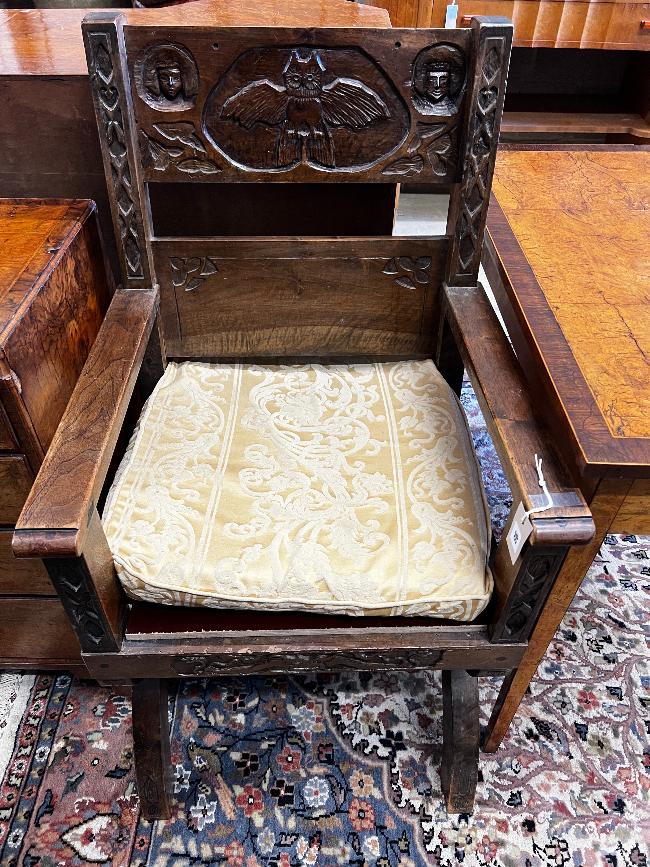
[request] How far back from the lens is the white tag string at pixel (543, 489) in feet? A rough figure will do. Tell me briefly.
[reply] The z-distance from the camera to the white tag string at pixel (543, 489) is 3 ft.
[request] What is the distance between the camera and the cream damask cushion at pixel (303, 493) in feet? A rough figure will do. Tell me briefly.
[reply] The cream damask cushion at pixel (303, 493) sits 4 ft from the camera.
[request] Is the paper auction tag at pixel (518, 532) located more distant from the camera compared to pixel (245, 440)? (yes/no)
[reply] no
